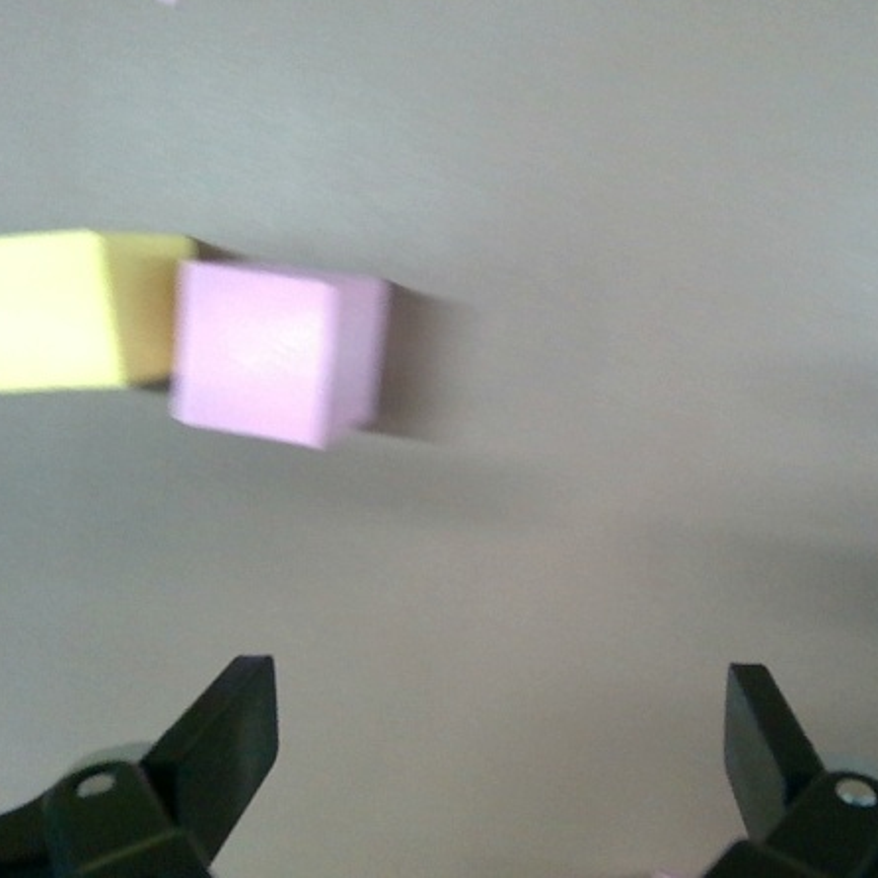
**Question:** How wide is the pink block @ x=279, y=352 from the gripper's point of view? I need it in mm. No need to be exact. Answer in JSON.
**Answer:** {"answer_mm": 84}

